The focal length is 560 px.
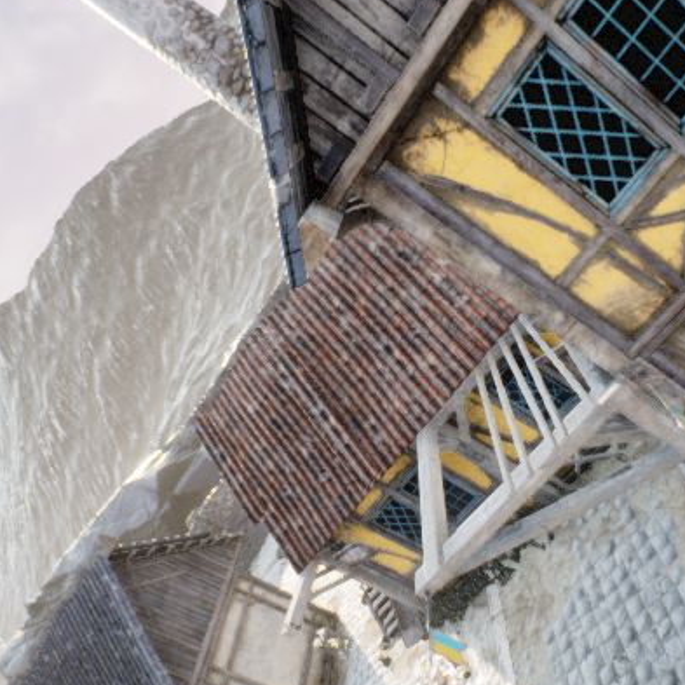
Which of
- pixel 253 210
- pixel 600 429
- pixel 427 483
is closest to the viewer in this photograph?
pixel 600 429

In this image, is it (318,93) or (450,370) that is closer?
(318,93)

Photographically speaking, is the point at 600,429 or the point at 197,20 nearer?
the point at 600,429

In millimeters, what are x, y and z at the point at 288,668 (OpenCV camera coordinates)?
(-1152, 7420, 12977)

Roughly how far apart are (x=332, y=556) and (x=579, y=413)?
6.39 metres

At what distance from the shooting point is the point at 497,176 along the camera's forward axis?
427 cm

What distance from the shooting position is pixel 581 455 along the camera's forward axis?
28.3 ft

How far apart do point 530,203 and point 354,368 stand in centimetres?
557

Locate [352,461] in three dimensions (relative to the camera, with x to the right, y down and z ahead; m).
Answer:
(0.22, 1.93, 9.14)

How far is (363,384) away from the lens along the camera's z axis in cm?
938

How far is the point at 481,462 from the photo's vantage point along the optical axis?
8.78m

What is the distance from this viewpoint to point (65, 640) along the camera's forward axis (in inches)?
517

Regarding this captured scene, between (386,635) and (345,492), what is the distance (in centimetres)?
452

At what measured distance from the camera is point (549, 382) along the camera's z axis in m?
8.41

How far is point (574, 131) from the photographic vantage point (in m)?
4.07

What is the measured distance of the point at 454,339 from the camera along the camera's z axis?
818 centimetres

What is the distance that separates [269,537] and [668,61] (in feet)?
82.2

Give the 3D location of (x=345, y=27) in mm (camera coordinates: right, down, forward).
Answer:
(42, -2096, 3732)

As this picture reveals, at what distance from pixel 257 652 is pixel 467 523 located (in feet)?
29.7

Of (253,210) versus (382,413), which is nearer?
(382,413)

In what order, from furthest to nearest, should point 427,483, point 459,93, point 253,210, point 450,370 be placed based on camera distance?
point 253,210 > point 450,370 > point 427,483 > point 459,93

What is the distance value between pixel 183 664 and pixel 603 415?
10658mm

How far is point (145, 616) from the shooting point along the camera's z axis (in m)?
12.3
